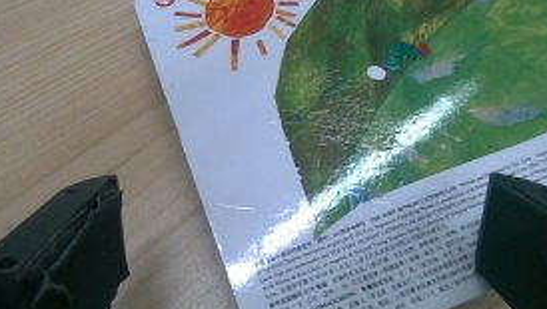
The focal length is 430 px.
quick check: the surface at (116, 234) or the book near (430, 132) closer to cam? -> surface at (116, 234)
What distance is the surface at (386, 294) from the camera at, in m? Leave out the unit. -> 0.100
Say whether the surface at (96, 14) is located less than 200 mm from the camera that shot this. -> yes
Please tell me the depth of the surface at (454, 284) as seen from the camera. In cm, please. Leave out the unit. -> 10.2
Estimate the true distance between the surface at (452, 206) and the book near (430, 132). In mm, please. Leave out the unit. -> 21
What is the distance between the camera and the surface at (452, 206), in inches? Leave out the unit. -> 4.3
